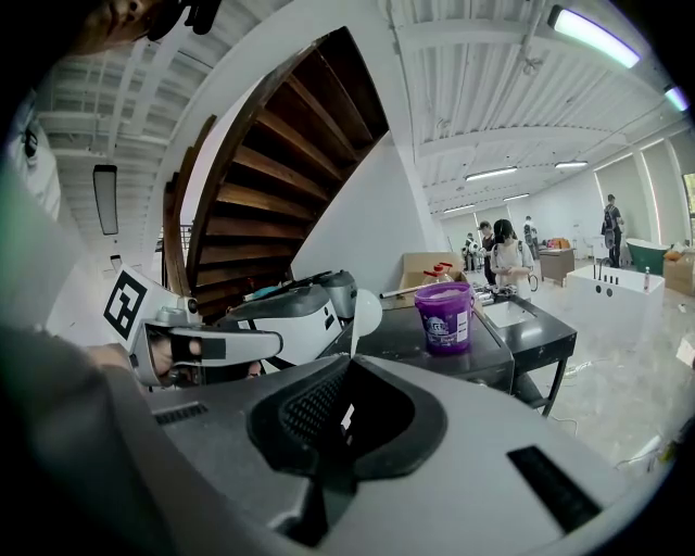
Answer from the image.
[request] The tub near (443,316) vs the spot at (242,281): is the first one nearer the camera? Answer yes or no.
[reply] yes
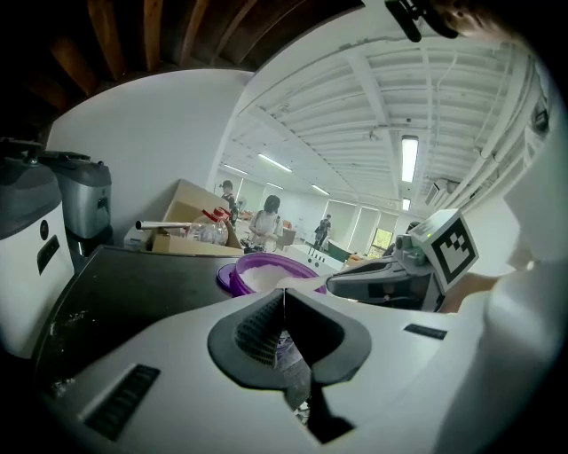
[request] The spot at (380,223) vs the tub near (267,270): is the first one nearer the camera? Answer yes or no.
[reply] no
